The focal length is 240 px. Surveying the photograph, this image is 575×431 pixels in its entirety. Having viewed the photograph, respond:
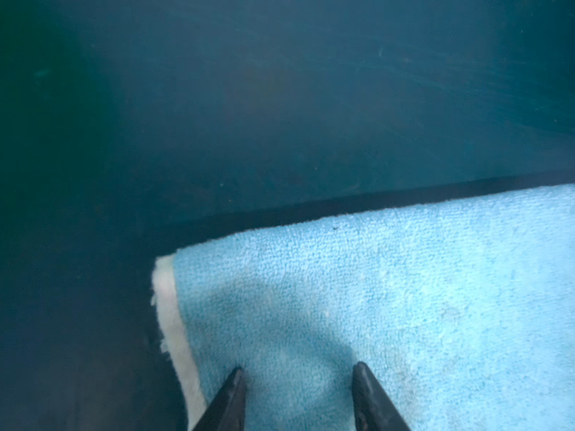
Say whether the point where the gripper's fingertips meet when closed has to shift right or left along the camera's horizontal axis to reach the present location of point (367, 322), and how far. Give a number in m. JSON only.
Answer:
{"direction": "right", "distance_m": 0.029}

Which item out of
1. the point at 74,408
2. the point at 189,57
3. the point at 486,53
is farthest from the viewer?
the point at 486,53

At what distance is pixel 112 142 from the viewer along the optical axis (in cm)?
10.2

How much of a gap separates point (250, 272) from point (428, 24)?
0.154 m

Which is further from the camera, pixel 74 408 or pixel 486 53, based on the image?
pixel 486 53

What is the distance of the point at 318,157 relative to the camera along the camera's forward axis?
0.114m

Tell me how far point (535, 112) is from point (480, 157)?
0.051 meters

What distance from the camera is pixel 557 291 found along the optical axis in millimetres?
109

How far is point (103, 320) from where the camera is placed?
0.305 ft

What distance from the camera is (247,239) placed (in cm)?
9.7

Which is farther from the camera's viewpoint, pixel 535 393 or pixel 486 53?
pixel 486 53

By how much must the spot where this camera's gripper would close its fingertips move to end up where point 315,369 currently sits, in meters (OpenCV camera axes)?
(0.007, 0.002, 0.003)

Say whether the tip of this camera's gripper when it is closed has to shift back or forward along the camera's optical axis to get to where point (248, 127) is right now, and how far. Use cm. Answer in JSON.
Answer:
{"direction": "forward", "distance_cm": 2.0}

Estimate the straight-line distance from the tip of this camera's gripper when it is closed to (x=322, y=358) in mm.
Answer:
11

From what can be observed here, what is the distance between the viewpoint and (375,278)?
0.098 metres

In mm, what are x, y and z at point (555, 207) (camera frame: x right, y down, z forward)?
(132, -4, 112)

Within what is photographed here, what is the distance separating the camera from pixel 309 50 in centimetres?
12.0

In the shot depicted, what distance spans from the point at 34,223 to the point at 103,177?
0.028m

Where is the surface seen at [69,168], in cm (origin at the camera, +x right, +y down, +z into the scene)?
(-8.3, -1.6, 9.8)

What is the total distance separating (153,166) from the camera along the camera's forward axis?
0.337ft

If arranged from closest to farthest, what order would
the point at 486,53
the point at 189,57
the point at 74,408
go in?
the point at 74,408 < the point at 189,57 < the point at 486,53

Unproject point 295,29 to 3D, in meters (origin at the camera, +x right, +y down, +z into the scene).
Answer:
(0.004, -0.083, 0.120)

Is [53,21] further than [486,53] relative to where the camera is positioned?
No

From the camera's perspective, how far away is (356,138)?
0.118m

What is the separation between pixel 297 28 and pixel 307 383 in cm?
14.8

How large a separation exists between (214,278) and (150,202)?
0.131ft

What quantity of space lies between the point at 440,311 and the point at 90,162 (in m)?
0.155
